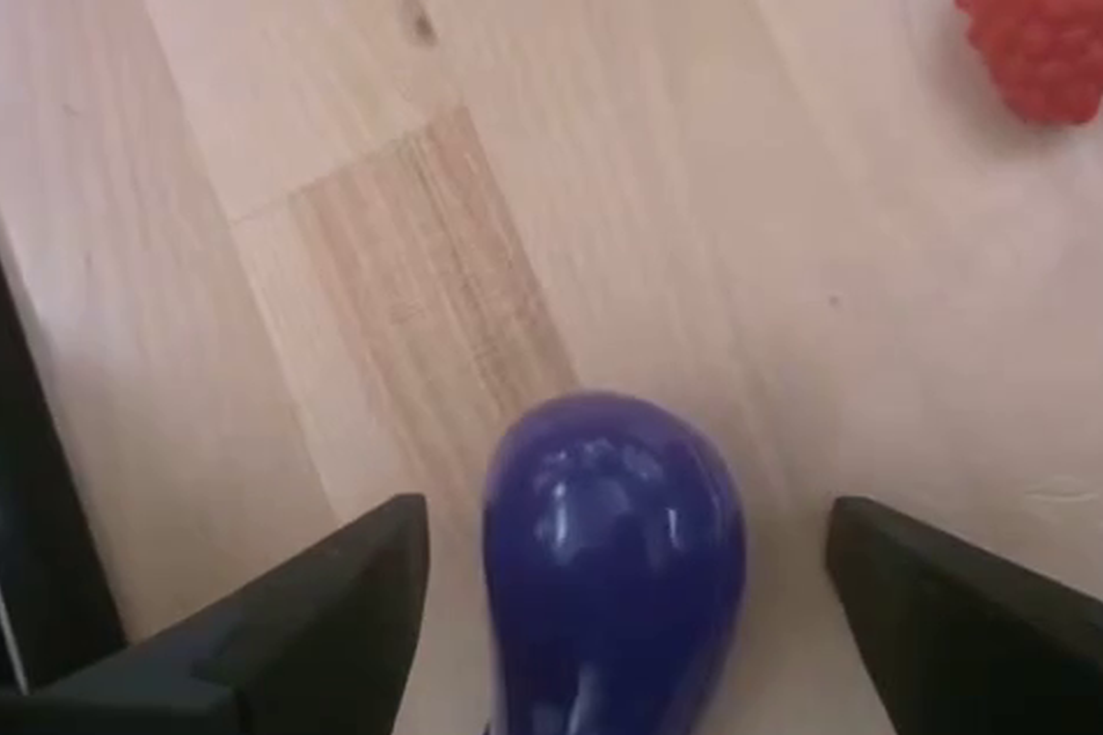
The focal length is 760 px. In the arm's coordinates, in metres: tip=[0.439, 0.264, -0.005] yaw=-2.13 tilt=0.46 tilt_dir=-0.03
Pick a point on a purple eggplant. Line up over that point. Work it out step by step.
Purple eggplant: pixel (605, 580)
Going straight down, the gripper lands at: (649, 533)
Gap right in the picture ≈ -0.003 m
Gap up in the picture ≈ -0.003 m
Picture right, in the arm's axes = (cos(yaw), sin(yaw)) = (cos(-2.13), sin(-2.13)) = (-0.531, -0.848)
Picture up, in the arm's axes = (-sin(yaw), cos(yaw)) = (0.848, -0.531)
Move = gap right · picture right + gap up · picture up = -0.003 · (-0.531, -0.848) + (-0.003) · (0.848, -0.531) = (-0.001, 0.004) m
New position = tip + move = (0.439, 0.264) + (-0.001, 0.004) = (0.438, 0.268) m
Length of the move = √((-0.001)² + 0.004²) = 0.004 m
Lined up to begin with (within 0.02 m)? 0.004 < 0.02, so yes
